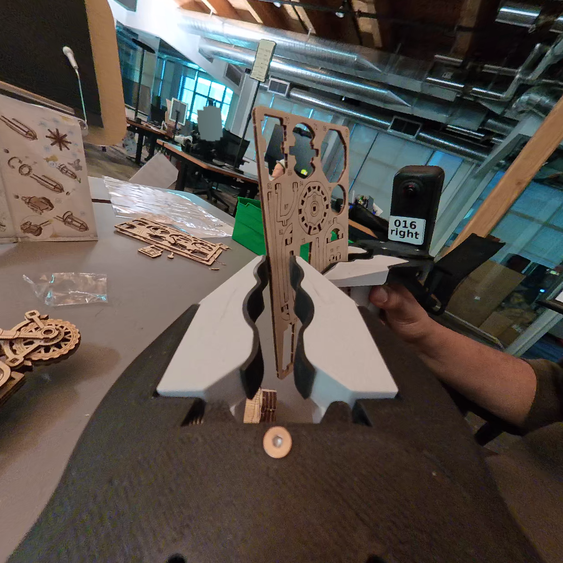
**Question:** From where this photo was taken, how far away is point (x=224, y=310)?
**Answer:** It's roughly 3.6in from the lens.

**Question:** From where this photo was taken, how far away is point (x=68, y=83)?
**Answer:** It's roughly 12.8in from the lens.

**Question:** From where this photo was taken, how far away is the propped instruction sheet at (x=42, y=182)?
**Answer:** It's roughly 11.8in from the lens.

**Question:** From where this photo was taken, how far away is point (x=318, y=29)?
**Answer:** It's roughly 162.2in from the lens.

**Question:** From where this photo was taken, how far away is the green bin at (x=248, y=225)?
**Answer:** It's roughly 22.0in from the lens.

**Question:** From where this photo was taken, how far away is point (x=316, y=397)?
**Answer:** It's roughly 2.9in from the lens.

